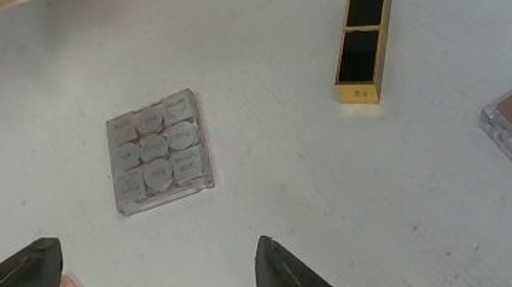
Where would you grab the silver palette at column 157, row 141, its right or left side, to pull it in toward the middle of the image?
Answer:
Right
If this photo were printed on thin paper, held up to a light and viewed from the back, on which side would the silver palette be: left or right?
Answer:
Right
